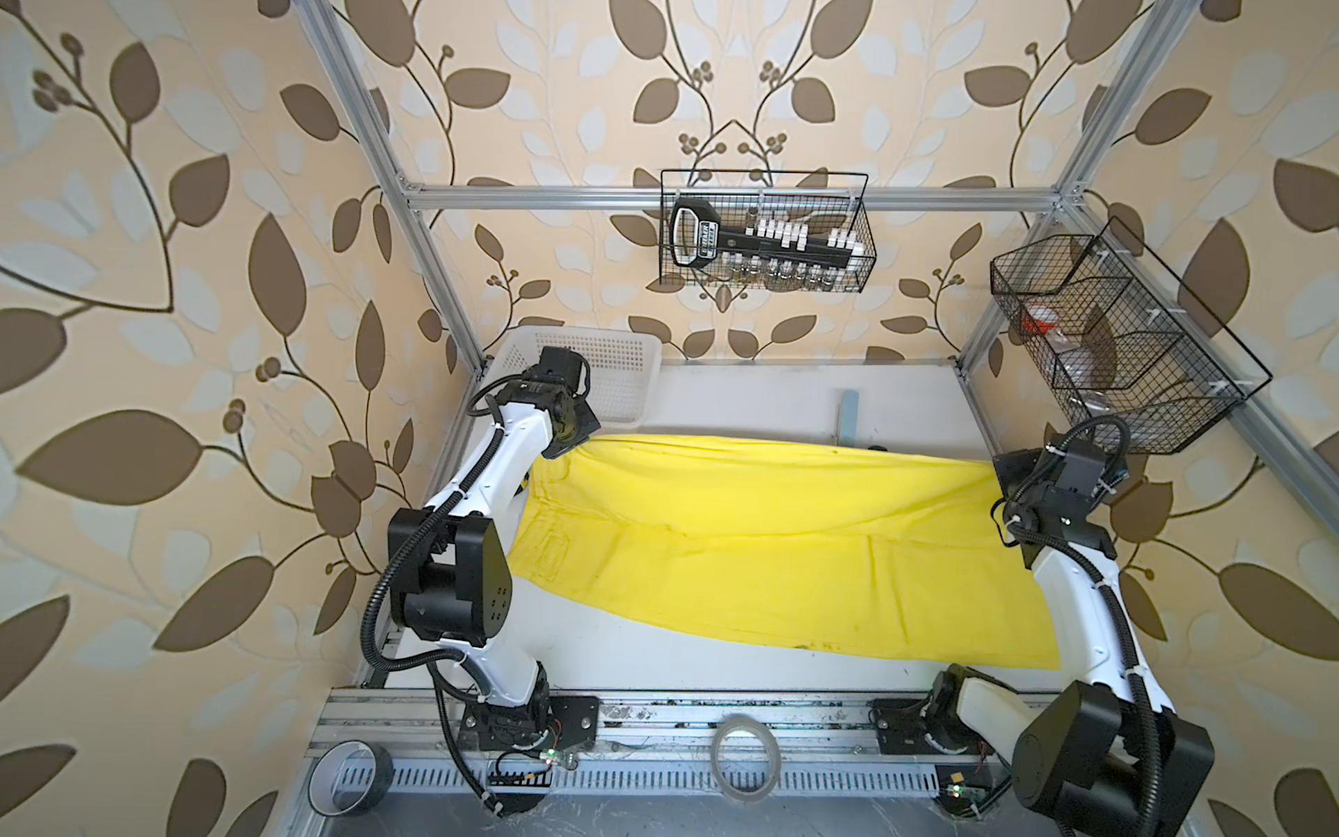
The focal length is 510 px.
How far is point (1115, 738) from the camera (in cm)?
39.4
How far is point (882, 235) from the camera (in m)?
1.00
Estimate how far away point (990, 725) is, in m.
0.57
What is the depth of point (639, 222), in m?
0.99
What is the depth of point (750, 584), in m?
0.89
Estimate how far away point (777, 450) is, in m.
0.85
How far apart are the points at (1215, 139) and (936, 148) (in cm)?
35.5
